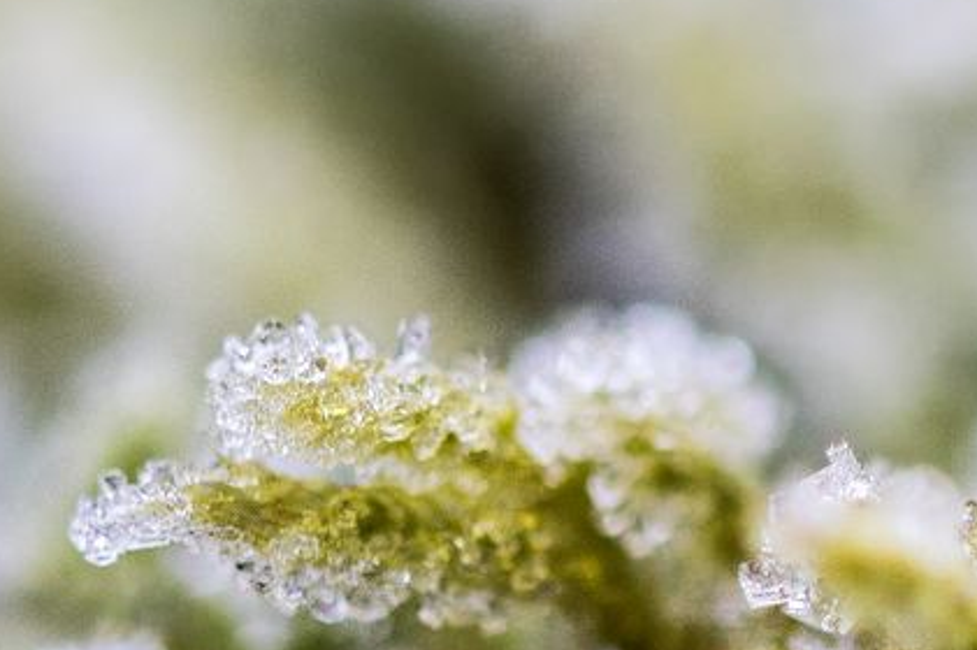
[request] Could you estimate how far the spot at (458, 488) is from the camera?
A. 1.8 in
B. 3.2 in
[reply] A
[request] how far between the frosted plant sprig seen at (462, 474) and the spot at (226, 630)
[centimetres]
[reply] 0.5 cm
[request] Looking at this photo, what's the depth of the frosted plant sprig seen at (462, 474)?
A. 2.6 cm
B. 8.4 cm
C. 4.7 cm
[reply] C
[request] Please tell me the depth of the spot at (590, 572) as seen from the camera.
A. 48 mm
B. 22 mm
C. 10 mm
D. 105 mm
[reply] A
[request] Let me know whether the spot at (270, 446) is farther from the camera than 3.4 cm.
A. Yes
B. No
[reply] A
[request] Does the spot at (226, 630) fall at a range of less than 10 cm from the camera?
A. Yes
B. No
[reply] A
